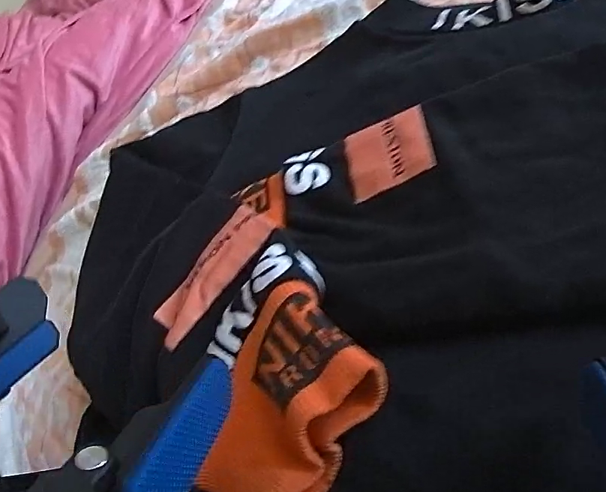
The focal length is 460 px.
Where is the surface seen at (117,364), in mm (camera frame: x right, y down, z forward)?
(-98, 60, 220)

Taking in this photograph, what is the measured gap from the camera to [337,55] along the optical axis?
0.286 m

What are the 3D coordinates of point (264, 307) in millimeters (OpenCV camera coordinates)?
(-15, 23, 173)

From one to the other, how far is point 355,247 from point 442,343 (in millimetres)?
64

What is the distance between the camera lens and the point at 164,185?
0.957ft

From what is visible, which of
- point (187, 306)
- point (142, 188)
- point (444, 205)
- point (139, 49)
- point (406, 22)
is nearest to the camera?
point (444, 205)

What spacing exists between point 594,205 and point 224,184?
20.7cm

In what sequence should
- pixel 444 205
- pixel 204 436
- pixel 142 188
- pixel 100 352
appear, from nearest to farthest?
pixel 204 436 → pixel 444 205 → pixel 100 352 → pixel 142 188

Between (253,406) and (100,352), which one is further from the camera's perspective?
(100,352)

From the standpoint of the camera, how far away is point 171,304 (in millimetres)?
211

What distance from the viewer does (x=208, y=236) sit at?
0.738 ft

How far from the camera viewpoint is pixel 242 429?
0.156 m

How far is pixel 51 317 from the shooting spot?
0.403 meters

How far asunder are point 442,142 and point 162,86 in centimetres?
41.0

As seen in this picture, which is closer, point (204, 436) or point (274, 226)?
point (204, 436)

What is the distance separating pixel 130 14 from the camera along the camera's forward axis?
0.653m

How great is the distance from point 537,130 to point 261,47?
11.25 inches

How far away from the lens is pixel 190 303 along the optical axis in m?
0.201

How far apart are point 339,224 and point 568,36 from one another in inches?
5.95

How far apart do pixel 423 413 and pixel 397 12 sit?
0.246m

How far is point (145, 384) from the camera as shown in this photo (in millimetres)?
201

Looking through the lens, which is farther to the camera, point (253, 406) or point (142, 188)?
point (142, 188)

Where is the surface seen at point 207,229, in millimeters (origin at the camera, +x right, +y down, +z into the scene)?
(-48, -8, 229)
